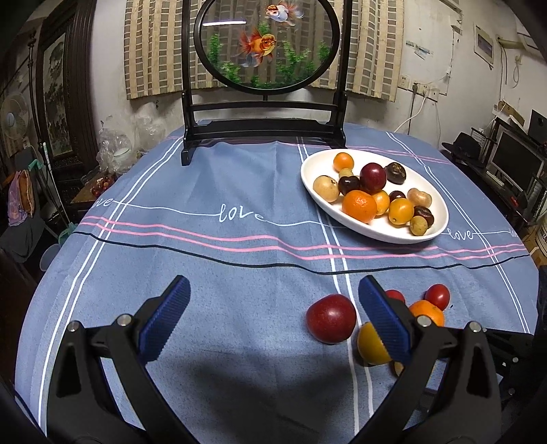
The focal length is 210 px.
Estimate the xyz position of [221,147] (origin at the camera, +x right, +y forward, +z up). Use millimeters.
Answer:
(-115, 438, 154)

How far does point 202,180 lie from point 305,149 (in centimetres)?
24.7

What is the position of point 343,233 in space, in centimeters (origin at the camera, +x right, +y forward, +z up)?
(8.9, 25.7, -2.2)

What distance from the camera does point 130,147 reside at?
3.417 feet

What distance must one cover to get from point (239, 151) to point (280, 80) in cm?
18.2

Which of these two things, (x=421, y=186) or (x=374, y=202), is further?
(x=421, y=186)

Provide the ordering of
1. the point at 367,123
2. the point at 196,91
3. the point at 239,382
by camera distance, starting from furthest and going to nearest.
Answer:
the point at 367,123 > the point at 196,91 > the point at 239,382

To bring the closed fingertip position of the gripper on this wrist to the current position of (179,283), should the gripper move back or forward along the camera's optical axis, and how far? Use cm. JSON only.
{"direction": "back", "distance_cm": 3.3}

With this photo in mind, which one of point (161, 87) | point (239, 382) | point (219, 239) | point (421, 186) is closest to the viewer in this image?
point (239, 382)

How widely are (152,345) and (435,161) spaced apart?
2.195 ft

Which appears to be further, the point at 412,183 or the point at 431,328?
the point at 412,183

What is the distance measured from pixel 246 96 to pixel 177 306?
3.598 ft

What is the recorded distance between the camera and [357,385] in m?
0.120

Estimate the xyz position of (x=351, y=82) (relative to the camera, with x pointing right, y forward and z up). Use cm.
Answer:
(38.7, 83.9, 66.5)

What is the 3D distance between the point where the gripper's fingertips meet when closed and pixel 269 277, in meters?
0.078

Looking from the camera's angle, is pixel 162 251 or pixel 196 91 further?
pixel 196 91

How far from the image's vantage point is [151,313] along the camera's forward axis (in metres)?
0.070

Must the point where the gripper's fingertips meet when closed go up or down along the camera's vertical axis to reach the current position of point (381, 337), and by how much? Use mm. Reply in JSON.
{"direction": "down", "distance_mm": 21}

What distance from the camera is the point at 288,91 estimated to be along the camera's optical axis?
0.392 meters

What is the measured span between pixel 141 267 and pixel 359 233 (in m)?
0.257

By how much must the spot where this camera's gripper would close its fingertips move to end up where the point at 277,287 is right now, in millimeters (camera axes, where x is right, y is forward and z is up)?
(4, 66, -35)

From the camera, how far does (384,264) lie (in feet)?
0.710

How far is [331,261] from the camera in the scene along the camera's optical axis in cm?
22.0

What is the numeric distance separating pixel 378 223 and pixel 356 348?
175 millimetres

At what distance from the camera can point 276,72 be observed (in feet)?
1.202

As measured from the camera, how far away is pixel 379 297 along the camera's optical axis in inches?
3.32

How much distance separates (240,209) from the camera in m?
0.271
